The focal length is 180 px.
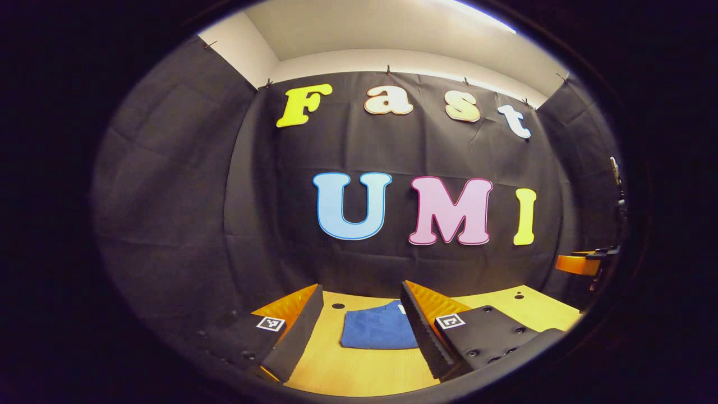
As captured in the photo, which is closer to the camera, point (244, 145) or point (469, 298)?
point (469, 298)

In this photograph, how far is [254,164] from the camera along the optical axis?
0.754 m

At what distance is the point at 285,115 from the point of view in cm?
73.6

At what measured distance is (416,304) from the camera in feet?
0.318

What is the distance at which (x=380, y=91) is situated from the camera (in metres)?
0.715

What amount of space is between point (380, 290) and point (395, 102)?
3.213ft

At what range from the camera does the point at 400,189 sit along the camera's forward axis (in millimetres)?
675

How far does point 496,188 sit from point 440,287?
21.43 inches

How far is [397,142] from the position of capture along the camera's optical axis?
67.5cm

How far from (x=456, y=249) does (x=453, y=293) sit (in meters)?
0.262

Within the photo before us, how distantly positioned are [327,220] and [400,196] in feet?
1.004

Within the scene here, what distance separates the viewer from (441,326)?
60 mm

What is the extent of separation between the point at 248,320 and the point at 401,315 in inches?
26.42

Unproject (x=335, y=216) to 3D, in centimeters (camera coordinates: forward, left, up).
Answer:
(70.6, 9.3, -5.2)

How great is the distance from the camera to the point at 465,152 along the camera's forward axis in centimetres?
61.3

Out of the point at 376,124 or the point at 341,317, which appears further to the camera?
the point at 376,124

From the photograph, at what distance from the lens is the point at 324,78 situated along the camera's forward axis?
73.8 cm

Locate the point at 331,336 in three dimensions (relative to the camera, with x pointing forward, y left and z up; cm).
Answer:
(42.2, 8.7, -47.4)

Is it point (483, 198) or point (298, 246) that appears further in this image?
point (298, 246)

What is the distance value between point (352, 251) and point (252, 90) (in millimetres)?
1262

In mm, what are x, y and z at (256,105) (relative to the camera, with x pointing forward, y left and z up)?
(759, 596, 654)
